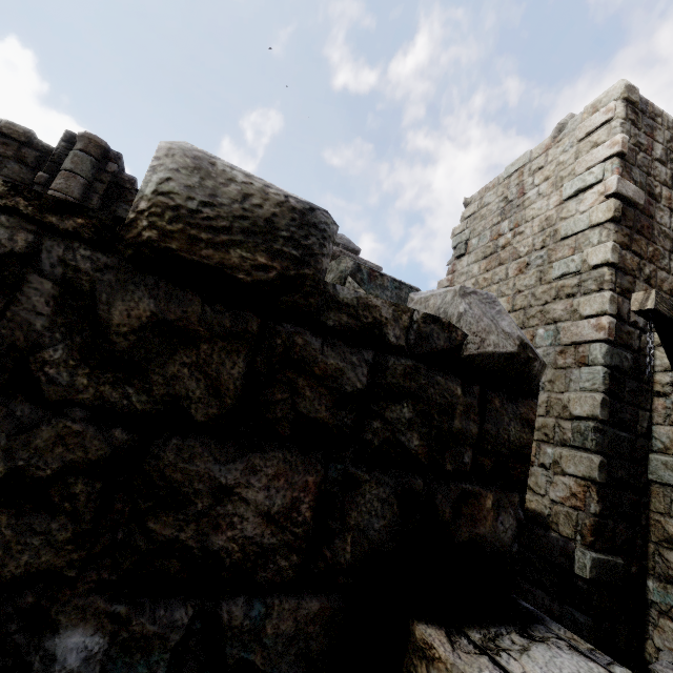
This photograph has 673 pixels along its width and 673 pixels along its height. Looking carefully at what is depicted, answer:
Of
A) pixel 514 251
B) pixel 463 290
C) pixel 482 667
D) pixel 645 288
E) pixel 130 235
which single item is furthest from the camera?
pixel 514 251

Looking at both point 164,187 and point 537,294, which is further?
point 537,294

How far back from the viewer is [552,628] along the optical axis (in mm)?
1438

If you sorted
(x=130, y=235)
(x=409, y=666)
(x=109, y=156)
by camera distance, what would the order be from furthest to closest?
(x=109, y=156)
(x=409, y=666)
(x=130, y=235)

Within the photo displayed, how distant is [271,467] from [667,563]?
20.8 ft

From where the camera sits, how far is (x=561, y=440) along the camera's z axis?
524 centimetres

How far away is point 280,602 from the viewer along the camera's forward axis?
116 centimetres

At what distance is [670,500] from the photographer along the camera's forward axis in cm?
470

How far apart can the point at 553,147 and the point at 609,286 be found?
12.7ft

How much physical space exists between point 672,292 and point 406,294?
19.0 feet

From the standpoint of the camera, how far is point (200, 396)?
1.11m

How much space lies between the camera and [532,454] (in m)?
5.62

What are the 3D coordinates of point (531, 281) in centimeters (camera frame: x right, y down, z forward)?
(391, -111, 675)

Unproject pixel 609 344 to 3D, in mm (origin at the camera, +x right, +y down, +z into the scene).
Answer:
(4131, 119, 5094)

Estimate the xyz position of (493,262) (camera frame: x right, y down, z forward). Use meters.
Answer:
(3.75, -1.77, 8.02)

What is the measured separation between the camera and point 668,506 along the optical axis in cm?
470

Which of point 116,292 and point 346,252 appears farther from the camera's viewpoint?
point 346,252

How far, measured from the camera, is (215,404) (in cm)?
112

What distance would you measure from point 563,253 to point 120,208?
35.4 ft

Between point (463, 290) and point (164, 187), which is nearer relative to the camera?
point (164, 187)

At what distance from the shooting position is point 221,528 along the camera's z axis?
43.4 inches

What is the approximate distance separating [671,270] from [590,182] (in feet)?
6.75

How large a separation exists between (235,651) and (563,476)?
5541 millimetres
